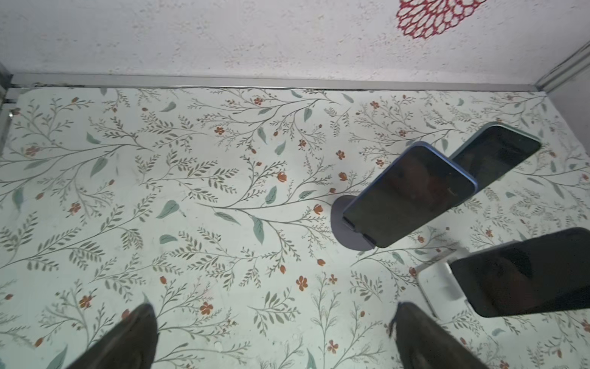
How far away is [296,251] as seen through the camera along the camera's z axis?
0.37 meters

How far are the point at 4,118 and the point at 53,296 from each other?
268 millimetres

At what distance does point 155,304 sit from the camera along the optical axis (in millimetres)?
304

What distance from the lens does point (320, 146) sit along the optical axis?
1.471ft

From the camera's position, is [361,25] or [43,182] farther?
[361,25]

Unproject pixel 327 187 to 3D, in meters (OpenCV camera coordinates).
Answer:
(0.051, 0.005, 0.420)

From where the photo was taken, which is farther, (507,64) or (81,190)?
(507,64)

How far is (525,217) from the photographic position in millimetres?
495

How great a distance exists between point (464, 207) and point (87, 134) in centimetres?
62.8

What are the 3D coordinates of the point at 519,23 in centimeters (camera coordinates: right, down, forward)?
(44.7, -30.1, 52.4)

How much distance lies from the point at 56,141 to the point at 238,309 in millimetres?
342

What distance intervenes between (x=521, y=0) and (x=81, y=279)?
0.81m

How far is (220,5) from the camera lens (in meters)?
0.37

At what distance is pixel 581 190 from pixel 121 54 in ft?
2.98

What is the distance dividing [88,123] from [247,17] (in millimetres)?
292

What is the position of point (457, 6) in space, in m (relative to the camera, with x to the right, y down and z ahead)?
(0.290, -0.300, 0.461)

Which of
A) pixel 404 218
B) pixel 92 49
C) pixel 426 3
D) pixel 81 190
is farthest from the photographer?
pixel 426 3

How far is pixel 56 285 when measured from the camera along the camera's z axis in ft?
0.94

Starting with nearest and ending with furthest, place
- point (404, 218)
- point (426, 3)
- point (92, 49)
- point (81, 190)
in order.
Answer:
point (404, 218) < point (81, 190) < point (92, 49) < point (426, 3)

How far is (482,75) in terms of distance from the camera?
64.3 cm

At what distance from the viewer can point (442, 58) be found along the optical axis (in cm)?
56.9

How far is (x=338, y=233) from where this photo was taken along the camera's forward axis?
0.40m

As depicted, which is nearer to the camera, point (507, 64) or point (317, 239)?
point (317, 239)
